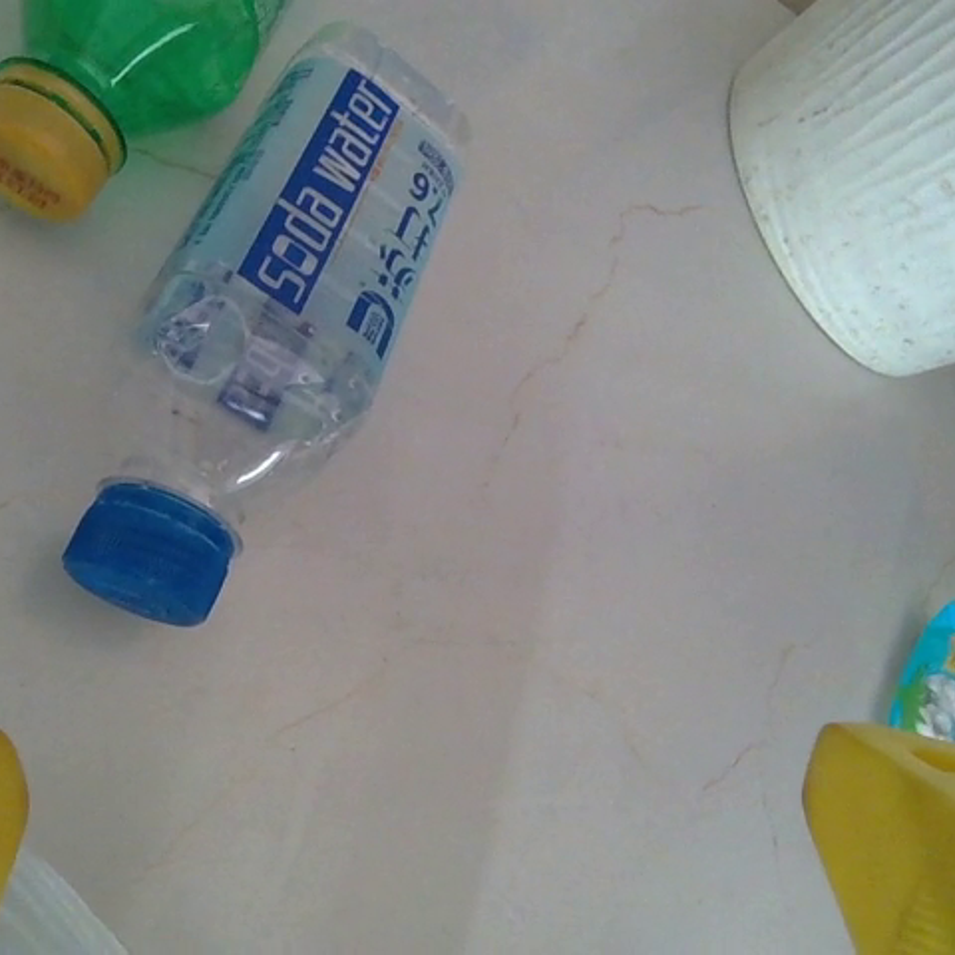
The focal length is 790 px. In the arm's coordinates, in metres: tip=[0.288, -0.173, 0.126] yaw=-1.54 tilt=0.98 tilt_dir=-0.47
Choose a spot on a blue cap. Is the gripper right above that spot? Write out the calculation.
Blue cap: pixel (152, 552)
Where the gripper would land: (140, 773)
Error right in the picture ≈ -0.015 m
Error up in the picture ≈ 0.039 m
Picture right, in the arm's axes = (cos(yaw), sin(yaw)) = (cos(-1.54), sin(-1.54)) = (0.031, -1.000)
Picture up, in the arm's axes = (-sin(yaw), cos(yaw)) = (1.000, 0.031)
Move = error right · picture right + error up · picture up = -0.015 · (0.031, -1.000) + 0.039 · (1.000, 0.031) = (0.039, 0.016) m
Goal = tip + move = (0.288, -0.173) + (0.039, 0.016) = (0.327, -0.157) m
Length of the move = √(0.039² + 0.016²) = 0.042 m
Lined up (within 0.02 m)? 0.042 ≥ 0.02, so no
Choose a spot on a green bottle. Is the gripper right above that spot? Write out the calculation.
Green bottle: pixel (108, 70)
Where the gripper would land: (140, 773)
Error right in the picture ≈ -0.036 m
Error up in the picture ≈ 0.150 m
Picture right, in the arm's axes = (cos(yaw), sin(yaw)) = (cos(-1.54), sin(-1.54)) = (0.031, -1.000)
Picture up, in the arm's axes = (-sin(yaw), cos(yaw)) = (1.000, 0.031)
Move = error right · picture right + error up · picture up = -0.036 · (0.031, -1.000) + 0.150 · (1.000, 0.031) = (0.149, 0.041) m
Goal = tip + move = (0.288, -0.173) + (0.149, 0.041) = (0.437, -0.132) m
Length of the move = √(0.149² + 0.041²) = 0.155 m
Lined up (within 0.02 m)? 0.155 ≥ 0.02, so no
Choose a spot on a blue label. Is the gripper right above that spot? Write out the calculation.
Blue label: pixel (293, 247)
Where the gripper would land: (140, 773)
Error right in the picture ≈ 0.004 m
Error up in the picture ≈ 0.108 m
Picture right, in the arm's axes = (cos(yaw), sin(yaw)) = (cos(-1.54), sin(-1.54)) = (0.031, -1.000)
Picture up, in the arm's axes = (-sin(yaw), cos(yaw)) = (1.000, 0.031)
Move = error right · picture right + error up · picture up = 0.004 · (0.031, -1.000) + 0.108 · (1.000, 0.031) = (0.108, -0.001) m
Goal = tip + move = (0.288, -0.173) + (0.108, -0.001) = (0.396, -0.174) m
Length of the move = √(0.108² + (-0.001)²) = 0.108 m
Lined up (within 0.02 m)? 0.108 ≥ 0.02, so no
